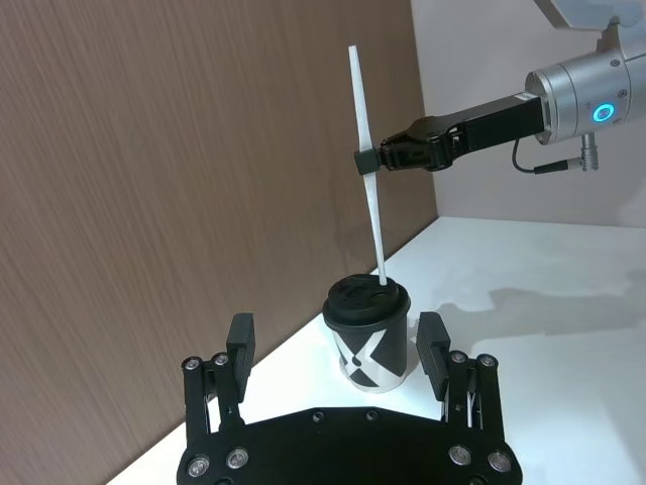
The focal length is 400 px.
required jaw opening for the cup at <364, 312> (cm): 8
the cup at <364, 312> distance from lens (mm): 379
